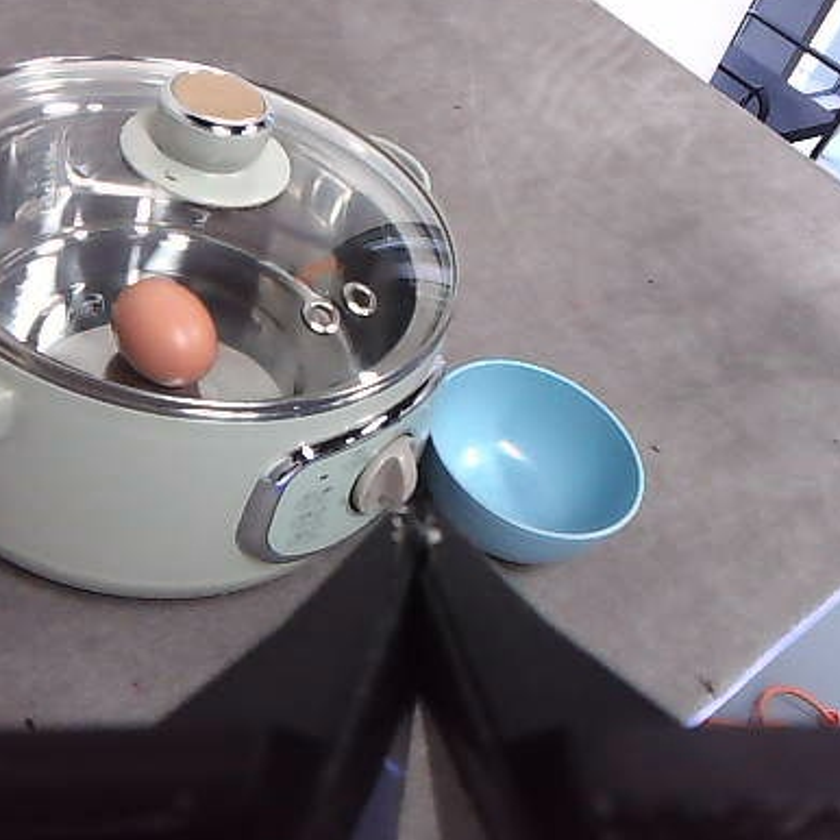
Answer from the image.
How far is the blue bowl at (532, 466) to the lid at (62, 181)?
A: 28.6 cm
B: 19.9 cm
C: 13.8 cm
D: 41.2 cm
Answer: A
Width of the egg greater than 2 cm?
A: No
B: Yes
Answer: B
